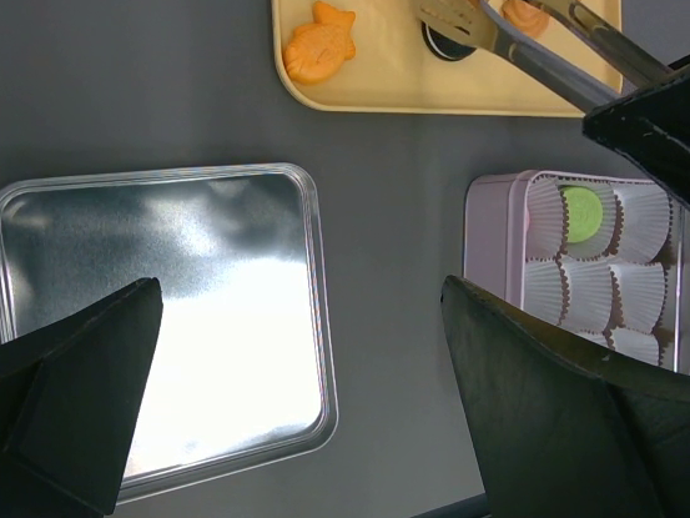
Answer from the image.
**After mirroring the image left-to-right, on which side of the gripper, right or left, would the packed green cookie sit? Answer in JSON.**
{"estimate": "left"}

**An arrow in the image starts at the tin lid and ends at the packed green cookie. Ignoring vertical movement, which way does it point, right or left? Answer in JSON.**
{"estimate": "right"}

